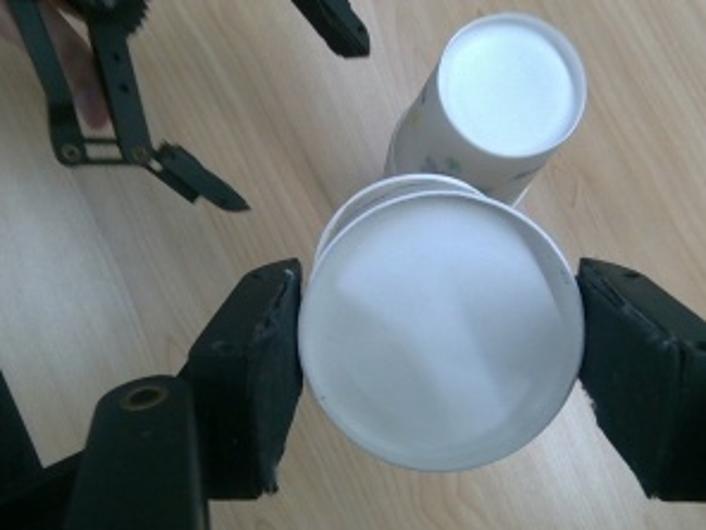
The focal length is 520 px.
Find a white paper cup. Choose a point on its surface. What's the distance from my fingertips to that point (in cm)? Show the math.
Where the fingertips would meet: pixel (433, 297), depth ≈ 11.2 cm
White paper cup: pixel (492, 115), depth ≈ 18.0 cm
Ahead = object depth - fingertip depth = 18.0 - 11.2 = 6.8 cm
Right of the fingertips ≈ 2.6 cm
Down from the fingertips ≈ -5.9 cm
Straight-line distance = √(ahead² + right² + down²) = √(6.8² + 2.6² + (-5.9)²) = 9.4 cm
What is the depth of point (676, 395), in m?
0.071
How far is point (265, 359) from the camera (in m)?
0.076
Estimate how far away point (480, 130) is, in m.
0.180
